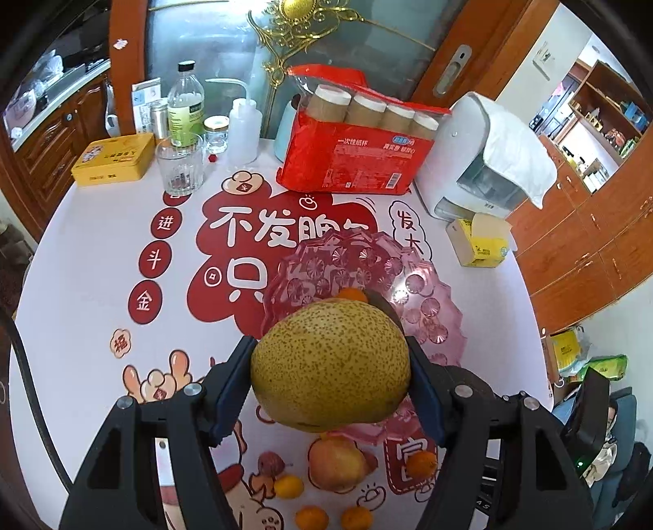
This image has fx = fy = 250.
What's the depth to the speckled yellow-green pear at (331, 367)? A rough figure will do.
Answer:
It's roughly 8 cm from the lens.
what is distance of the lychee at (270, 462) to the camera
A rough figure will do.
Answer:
Close to 22 cm.
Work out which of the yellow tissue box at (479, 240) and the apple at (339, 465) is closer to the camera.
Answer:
Closer: the apple
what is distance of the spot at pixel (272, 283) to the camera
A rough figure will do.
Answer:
Estimated at 27 cm.
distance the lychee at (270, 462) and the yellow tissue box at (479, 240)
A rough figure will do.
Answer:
I get 54 cm.
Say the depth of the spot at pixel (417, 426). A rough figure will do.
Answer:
24 cm.
